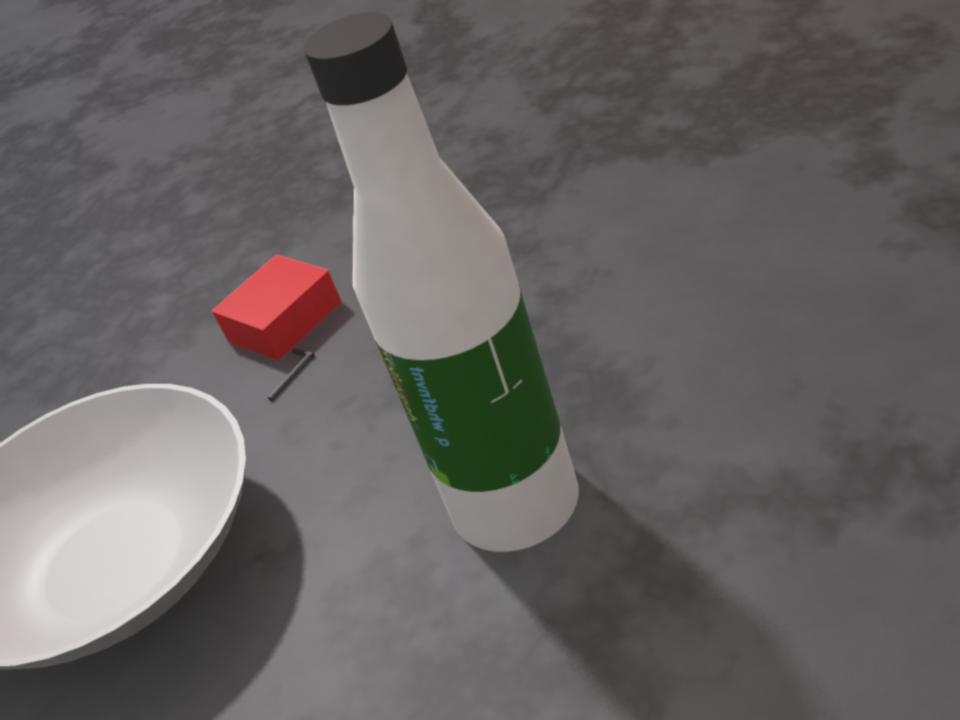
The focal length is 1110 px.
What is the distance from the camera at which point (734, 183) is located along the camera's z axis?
643mm

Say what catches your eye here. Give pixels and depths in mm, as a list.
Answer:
- block (277, 307): 626 mm
- bowl (110, 517): 562 mm

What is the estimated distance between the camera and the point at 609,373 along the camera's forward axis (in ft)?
1.811

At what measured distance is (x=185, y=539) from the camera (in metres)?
0.536

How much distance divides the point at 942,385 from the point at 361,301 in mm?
263

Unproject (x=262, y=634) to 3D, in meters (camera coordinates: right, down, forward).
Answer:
(-0.095, 0.120, 0.486)

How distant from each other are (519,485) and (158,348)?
0.302m

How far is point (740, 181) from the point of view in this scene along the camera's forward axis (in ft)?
2.110

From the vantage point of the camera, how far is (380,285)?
39.8 cm

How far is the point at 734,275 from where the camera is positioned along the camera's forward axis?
22.94 inches

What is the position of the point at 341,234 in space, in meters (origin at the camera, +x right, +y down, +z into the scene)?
(-0.088, -0.080, 0.711)

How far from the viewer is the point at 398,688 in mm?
447

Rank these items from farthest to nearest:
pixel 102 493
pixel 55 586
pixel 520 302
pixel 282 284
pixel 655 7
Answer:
pixel 655 7 > pixel 282 284 > pixel 102 493 > pixel 55 586 > pixel 520 302

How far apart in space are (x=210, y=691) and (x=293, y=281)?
9.93 inches

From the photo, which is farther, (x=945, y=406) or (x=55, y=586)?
(x=55, y=586)

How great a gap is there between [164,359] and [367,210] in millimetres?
313

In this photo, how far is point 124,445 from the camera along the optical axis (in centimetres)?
57.9

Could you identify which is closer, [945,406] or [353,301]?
[945,406]
